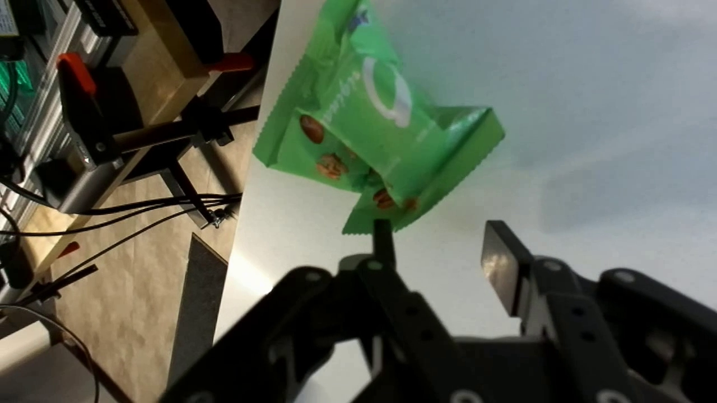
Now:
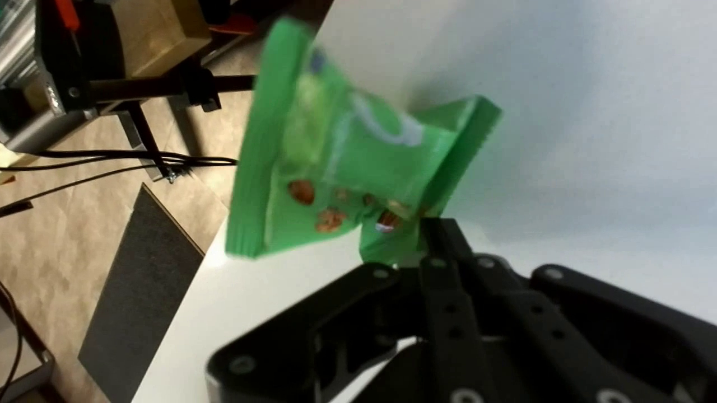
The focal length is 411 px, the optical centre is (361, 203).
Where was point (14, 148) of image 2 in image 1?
[66, 210]
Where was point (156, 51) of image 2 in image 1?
[164, 97]
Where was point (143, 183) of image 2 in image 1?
[193, 233]
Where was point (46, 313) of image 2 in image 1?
[129, 371]
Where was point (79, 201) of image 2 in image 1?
[141, 261]
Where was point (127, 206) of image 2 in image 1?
[183, 257]
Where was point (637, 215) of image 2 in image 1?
[579, 129]
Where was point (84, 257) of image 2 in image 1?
[153, 312]
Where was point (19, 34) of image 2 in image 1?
[53, 107]
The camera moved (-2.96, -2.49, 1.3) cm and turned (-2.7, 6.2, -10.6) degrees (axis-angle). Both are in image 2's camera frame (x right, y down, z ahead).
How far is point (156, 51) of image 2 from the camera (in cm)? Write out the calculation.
Match in image 1: (164, 97)
Lens distortion: small
With the camera's turn undone = (164, 97) rotated by (2.7, -6.2, 10.6) degrees = (130, 28)
Disparity in x = 130 − 156 = -26 px
Pixels from centre = 130 − 361 = -231 px
Depth = (focal length × move right − pixels from centre × move ahead) ÷ disparity = (411 × (-2.96) − (-231) × 1.3) ÷ (-26) = (-1216.56 − (-300.3)) ÷ (-26) = -916.26 ÷ (-26) = 35.2 cm
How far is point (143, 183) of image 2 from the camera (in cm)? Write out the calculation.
Match in image 1: (193, 233)
Lens distortion: small
With the camera's turn undone = (193, 233) rotated by (2.7, -6.2, 10.6) degrees = (138, 177)
Disparity in y = 177 − 183 = -6 px, too small to triangulate
Estimated depth ≈ 184.7 cm
